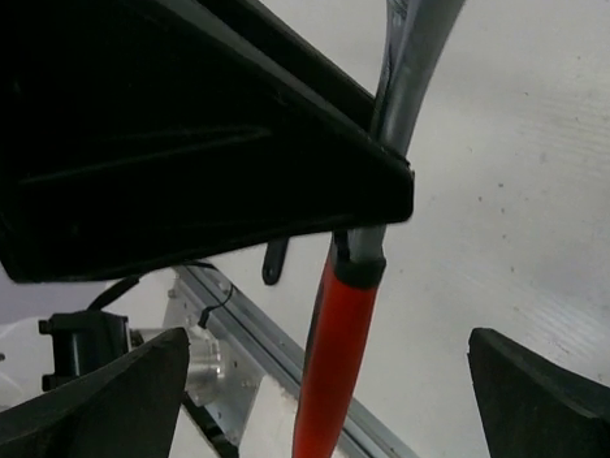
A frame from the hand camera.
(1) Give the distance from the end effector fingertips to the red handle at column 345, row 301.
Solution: About 0.019 meters straight-line.
